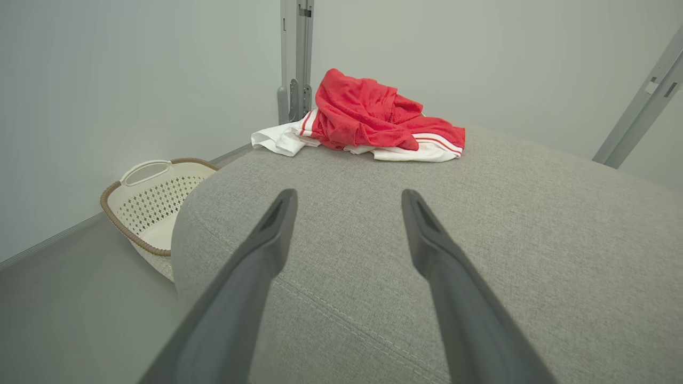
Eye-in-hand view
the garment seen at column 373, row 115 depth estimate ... 38 centimeters
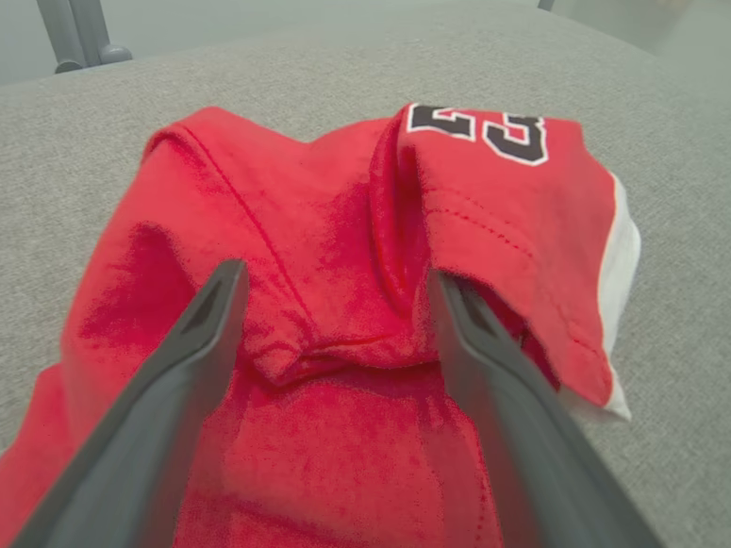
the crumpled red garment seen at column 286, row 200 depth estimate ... 11 centimeters
